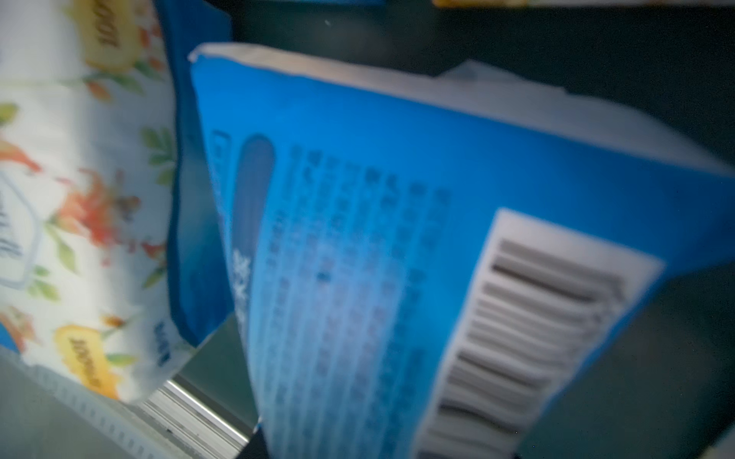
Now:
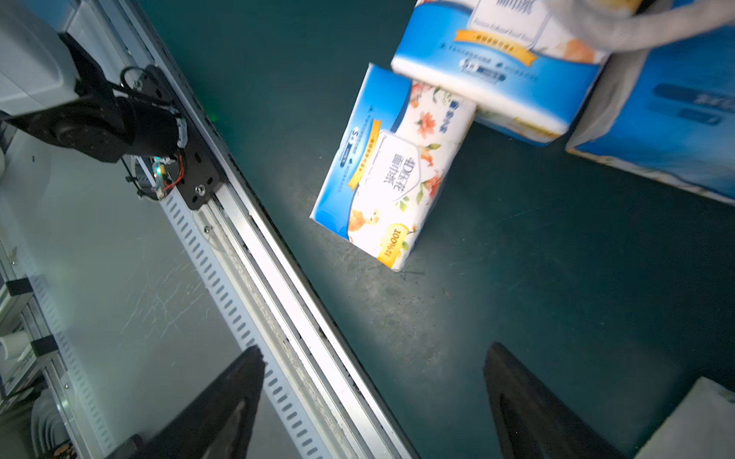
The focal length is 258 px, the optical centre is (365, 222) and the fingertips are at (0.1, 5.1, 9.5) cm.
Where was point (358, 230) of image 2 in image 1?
[27, 351]
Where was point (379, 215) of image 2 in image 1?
[26, 319]
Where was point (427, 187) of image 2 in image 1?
[71, 229]
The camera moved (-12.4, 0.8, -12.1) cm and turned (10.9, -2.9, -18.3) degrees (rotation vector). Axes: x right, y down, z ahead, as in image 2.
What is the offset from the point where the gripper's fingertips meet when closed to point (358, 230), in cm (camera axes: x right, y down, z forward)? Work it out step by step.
In image 1: (27, 351)
Lens distortion: small
Without the rotation = (27, 351) rotated by (-10.9, 2.9, 18.3) degrees = (7, 289)
Parallax in x = 7 − 358 = -351 px
Pixels from centre = 7 − 365 = -358 px
Depth = (focal length × move right − pixels from centre × move ahead) / parallax = (258 × (-12.4) − (-358) × (-12.1)) / (-351) = (-3199.2 − 4331.8) / (-351) = -7531 / (-351) = 21.5 cm
Right of the camera = (x − centre x) × depth / focal length = (358 − 365) × 21.5 / 258 = -0.6 cm
Down from the camera = (y − centre y) × depth / focal length = (230 − 222) × 21.5 / 258 = 0.7 cm
Offset = (right, down, depth) − fingertips = (-0.6, 0.7, 21.5) − (0.1, 5.1, 9.5) = (-0.7, -4.4, 12.0) cm
Is that point where the fingertips would close? no
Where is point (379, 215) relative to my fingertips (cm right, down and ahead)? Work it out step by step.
In image 1: (26, 319)
Lens distortion: small
Without the rotation = (26, 319) rotated by (-10.9, 2.9, 18.3) degrees = (24, 258)
Parallax in x = 24 − 379 = -355 px
Pixels from centre = 24 − 365 = -341 px
Depth = (focal length × move right − pixels from centre × move ahead) / parallax = (258 × (-12.4) − (-341) × (-12.1)) / (-355) = (-3199.2 − 4126.1) / (-355) = -7325.3 / (-355) = 20.6 cm
Right of the camera = (x − centre x) × depth / focal length = (379 − 365) × 20.6 / 258 = 1.1 cm
Down from the camera = (y − centre y) × depth / focal length = (215 − 222) × 20.6 / 258 = -0.6 cm
Offset = (right, down, depth) − fingertips = (1.1, -0.6, 20.6) − (0.1, 5.1, 9.5) = (1.0, -5.7, 11.1) cm
Is that point where the fingertips would close? no
